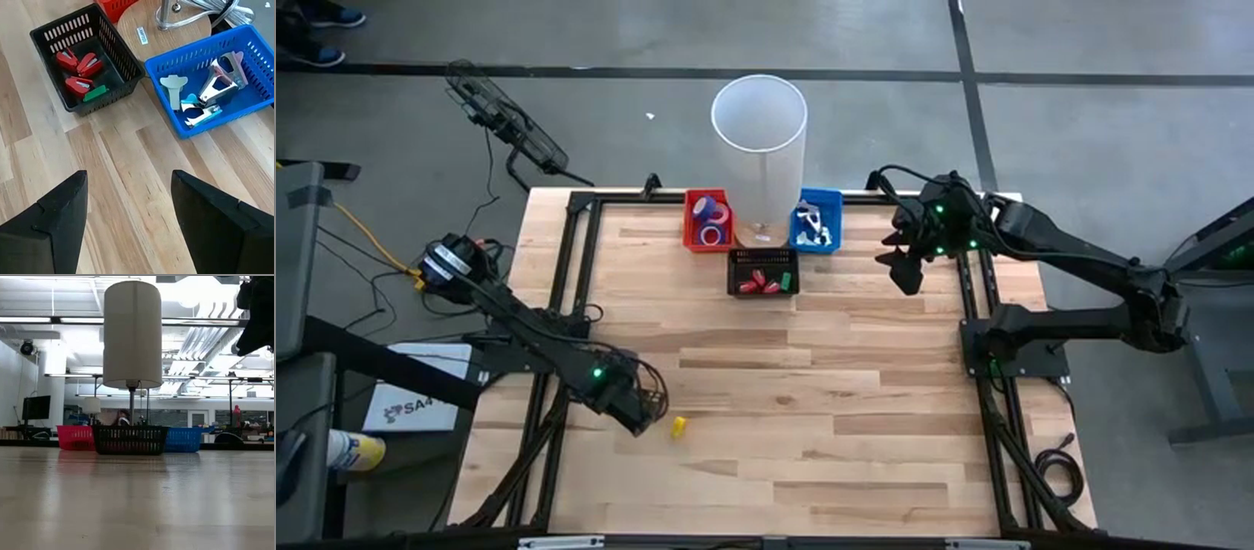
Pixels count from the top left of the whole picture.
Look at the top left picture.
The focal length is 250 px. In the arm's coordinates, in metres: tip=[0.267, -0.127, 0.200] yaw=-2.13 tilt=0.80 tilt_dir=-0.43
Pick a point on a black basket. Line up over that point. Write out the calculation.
Black basket: at (82, 65)
Where the gripper would land: (140, 225)
Offset right in the picture ≈ -0.078 m
Offset up in the picture ≈ 0.228 m
Picture right, in the arm's axes = (cos(yaw), sin(yaw)) = (cos(-2.13), sin(-2.13)) = (-0.531, -0.848)
Picture up, in the arm's axes = (-sin(yaw), cos(yaw)) = (0.848, -0.531)
Move = offset right · picture right + offset up · picture up = -0.078 · (-0.531, -0.848) + 0.228 · (0.848, -0.531) = (0.235, -0.055) m
Goal = tip + move = (0.267, -0.127) + (0.235, -0.055) = (0.502, -0.182) m
Length of the move = √(0.235² + (-0.055)²) = 0.241 m
Lined up before the move (within 0.02 m)? 0.241 ≥ 0.02, so no
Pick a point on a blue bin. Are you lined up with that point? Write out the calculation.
Blue bin: at (227, 80)
Where the gripper would land: (140, 225)
Offset right in the picture ≈ 0.127 m
Offset up in the picture ≈ 0.184 m
Picture right, in the arm's axes = (cos(yaw), sin(yaw)) = (cos(-2.13), sin(-2.13)) = (-0.531, -0.848)
Picture up, in the arm's axes = (-sin(yaw), cos(yaw)) = (0.848, -0.531)
Move = offset right · picture right + offset up · picture up = 0.127 · (-0.531, -0.848) + 0.184 · (0.848, -0.531) = (0.089, -0.205) m
Goal = tip + move = (0.267, -0.127) + (0.089, -0.205) = (0.356, -0.332) m
Length of the move = √(0.089² + (-0.205)²) = 0.223 m
Lined up (within 0.02 m)? 0.223 ≥ 0.02, so no
